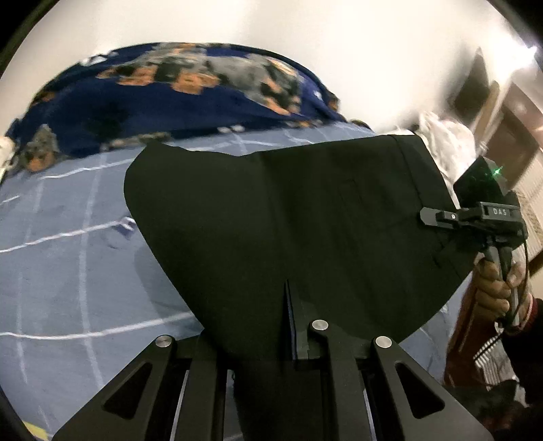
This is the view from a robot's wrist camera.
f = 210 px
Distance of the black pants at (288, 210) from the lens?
The depth is 164 millimeters.
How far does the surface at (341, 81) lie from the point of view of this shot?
573 millimeters or so.
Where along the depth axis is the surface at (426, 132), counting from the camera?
Roughly 831 millimeters.
